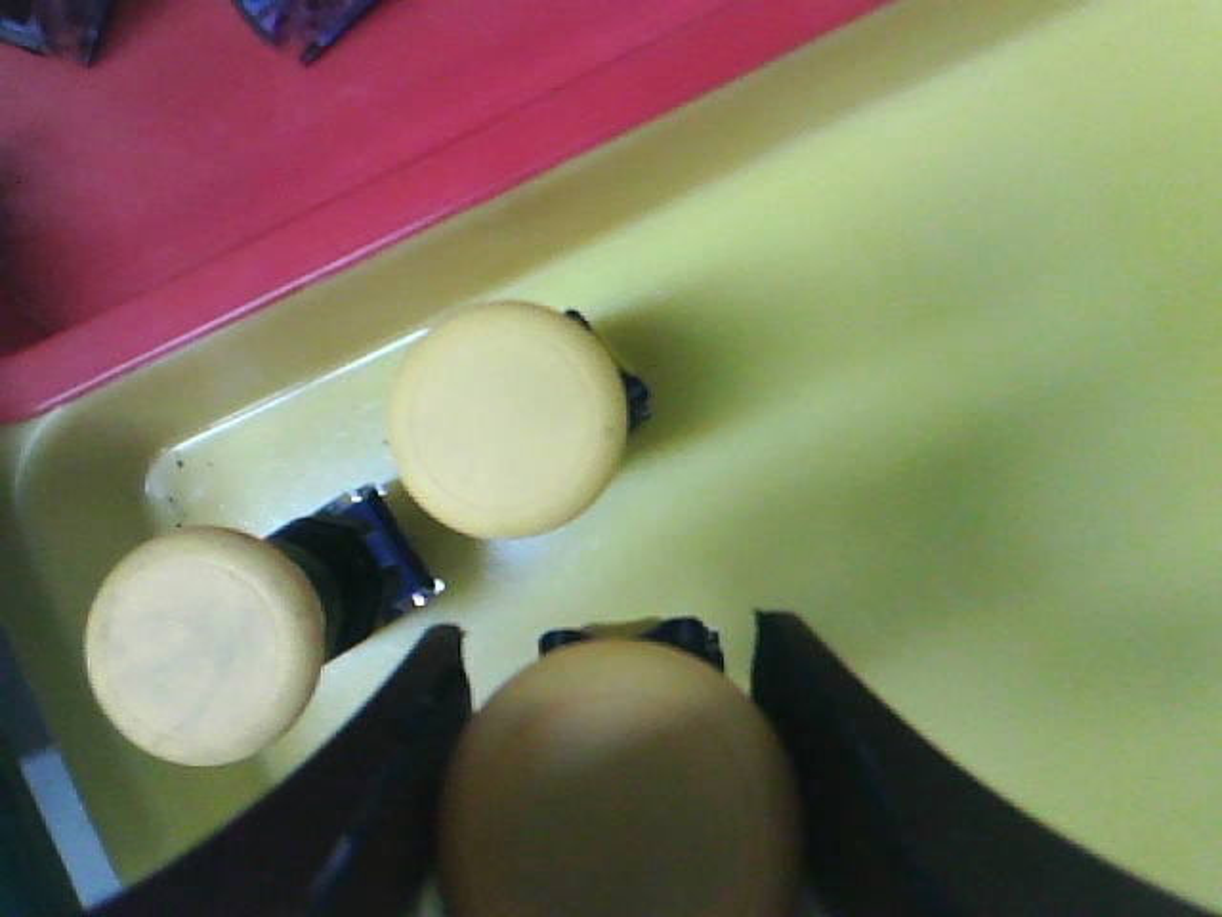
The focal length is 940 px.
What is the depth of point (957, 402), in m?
0.22
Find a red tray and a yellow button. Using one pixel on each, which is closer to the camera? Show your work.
Red tray: at (188, 180), depth ~ 23.0 cm
Yellow button: at (506, 400), depth ~ 14.9 cm
Compare the depths: 14.9 < 23.0
Answer: yellow button
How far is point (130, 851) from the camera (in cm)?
19.4
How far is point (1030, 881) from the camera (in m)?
0.06
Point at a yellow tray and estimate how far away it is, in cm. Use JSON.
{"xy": [905, 276], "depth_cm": 22.1}
